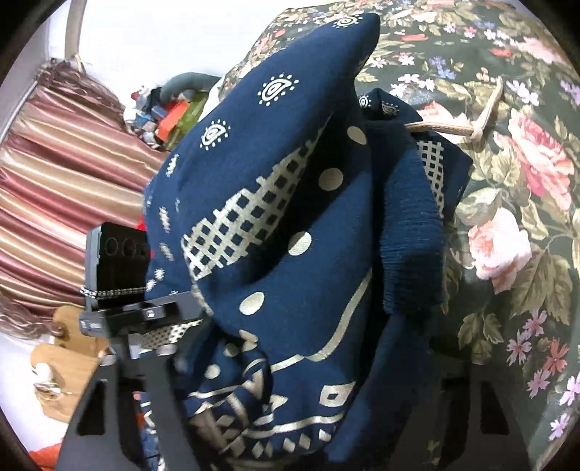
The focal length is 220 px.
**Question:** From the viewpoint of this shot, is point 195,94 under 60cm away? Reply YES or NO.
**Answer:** NO.

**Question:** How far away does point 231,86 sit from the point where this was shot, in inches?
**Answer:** The camera is 18.3in from point 231,86.

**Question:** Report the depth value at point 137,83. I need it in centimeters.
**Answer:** Looks like 104.2cm.

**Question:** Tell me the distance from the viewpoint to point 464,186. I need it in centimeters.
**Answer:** Close to 8.2cm.

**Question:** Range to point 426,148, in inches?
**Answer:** About 3.2in from the camera.

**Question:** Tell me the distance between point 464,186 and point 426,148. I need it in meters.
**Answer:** Approximately 0.028m.

